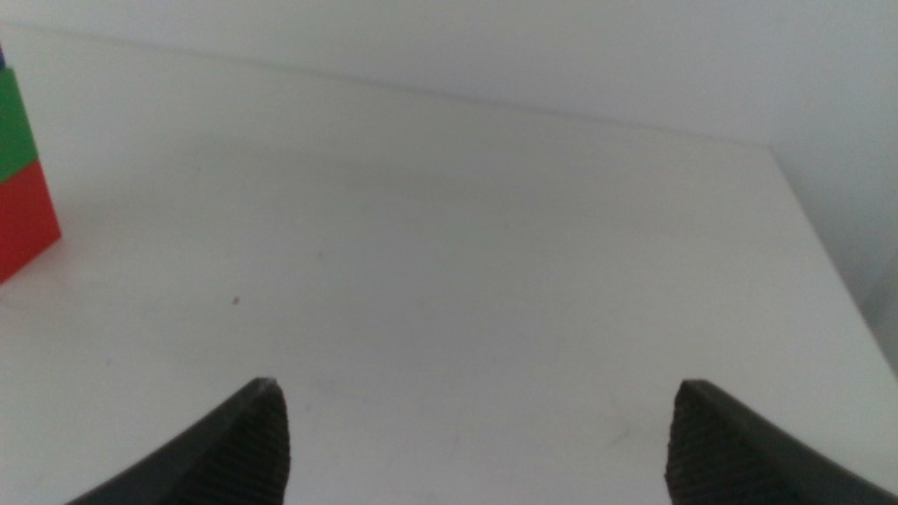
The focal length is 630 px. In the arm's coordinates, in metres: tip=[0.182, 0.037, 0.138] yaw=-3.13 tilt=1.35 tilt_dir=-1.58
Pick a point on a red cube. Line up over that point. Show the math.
Red cube: pixel (25, 216)
Where the gripper would land: below the picture
Error right in the picture ≈ -0.231 m
Error up in the picture ≈ 0.222 m
Picture right, in the arm's axes = (cos(yaw), sin(yaw)) = (cos(-3.13), sin(-3.13)) = (-1.000, -0.012)
Picture up, in the arm's axes = (-sin(yaw), cos(yaw)) = (0.012, -1.000)
Move = error right * picture right + error up * picture up = -0.231 * (-1.000, -0.012) + 0.222 * (0.012, -1.000) = (0.234, -0.219) m
Target = tip + move = (0.182, 0.037) + (0.234, -0.219) = (0.416, -0.182) m
Distance to move = sqrt(0.234^2 + (-0.219)^2) = 0.320 m
Lined up before the move (within 0.02 m)? 0.320 >= 0.02, so no
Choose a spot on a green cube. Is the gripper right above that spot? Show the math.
Green cube: pixel (11, 124)
Where the gripper would land: below the picture
Error right in the picture ≈ -0.228 m
Error up in the picture ≈ 0.226 m
Picture right, in the arm's axes = (cos(yaw), sin(yaw)) = (cos(-3.13), sin(-3.13)) = (-1.000, -0.012)
Picture up, in the arm's axes = (-sin(yaw), cos(yaw)) = (0.012, -1.000)
Move = error right * picture right + error up * picture up = -0.228 * (-1.000, -0.012) + 0.226 * (0.012, -1.000) = (0.231, -0.223) m
Target = tip + move = (0.182, 0.037) + (0.231, -0.223) = (0.413, -0.186) m
Distance to move = sqrt(0.231^2 + (-0.223)^2) = 0.321 m
Lined up (within 0.02 m)? 0.321 >= 0.02, so no
